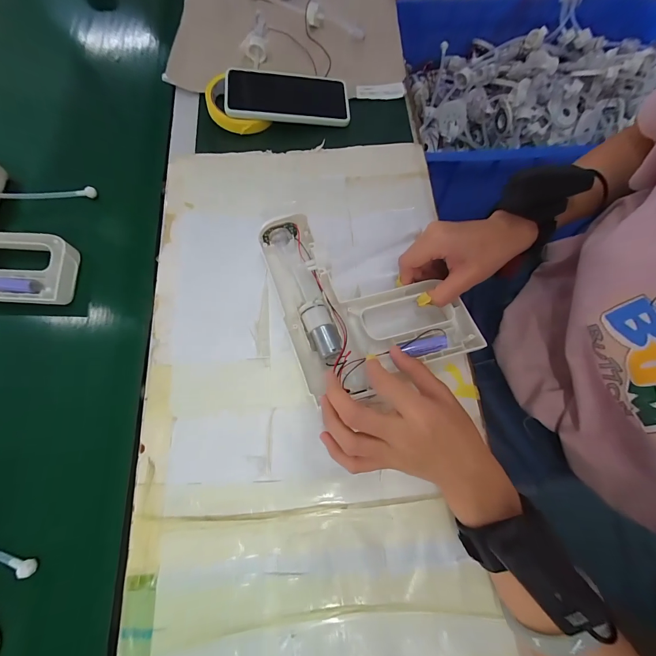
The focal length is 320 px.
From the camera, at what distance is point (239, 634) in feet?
0.864

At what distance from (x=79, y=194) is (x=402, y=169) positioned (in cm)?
43.1

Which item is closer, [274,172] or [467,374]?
[467,374]

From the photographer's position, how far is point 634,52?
0.573 metres

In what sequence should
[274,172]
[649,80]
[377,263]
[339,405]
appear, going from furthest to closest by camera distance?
1. [649,80]
2. [274,172]
3. [377,263]
4. [339,405]

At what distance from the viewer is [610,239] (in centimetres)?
27.9

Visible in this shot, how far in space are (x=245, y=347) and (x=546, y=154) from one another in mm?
501

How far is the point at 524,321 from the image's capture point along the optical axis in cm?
40.2

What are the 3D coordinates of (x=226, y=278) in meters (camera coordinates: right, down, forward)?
(-0.121, -0.059, 0.383)

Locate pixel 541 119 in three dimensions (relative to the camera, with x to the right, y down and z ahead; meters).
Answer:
(0.395, -0.385, 0.597)

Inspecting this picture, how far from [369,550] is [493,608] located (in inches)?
4.32

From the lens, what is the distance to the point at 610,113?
1.945 ft

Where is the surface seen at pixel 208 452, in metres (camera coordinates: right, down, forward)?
(-0.115, 0.120, 0.312)

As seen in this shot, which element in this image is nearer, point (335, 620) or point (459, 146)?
point (335, 620)

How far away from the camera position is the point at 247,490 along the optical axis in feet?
0.989

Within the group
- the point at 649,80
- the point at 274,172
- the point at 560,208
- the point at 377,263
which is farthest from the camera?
the point at 649,80

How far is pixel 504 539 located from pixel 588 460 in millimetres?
195

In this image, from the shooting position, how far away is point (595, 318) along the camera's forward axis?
0.937 ft

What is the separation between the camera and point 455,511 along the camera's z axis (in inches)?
10.38

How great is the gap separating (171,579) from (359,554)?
0.162m

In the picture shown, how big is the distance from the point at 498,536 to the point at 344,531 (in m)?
0.131

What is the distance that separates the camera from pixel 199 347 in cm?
35.2

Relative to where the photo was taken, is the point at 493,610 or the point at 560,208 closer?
the point at 493,610
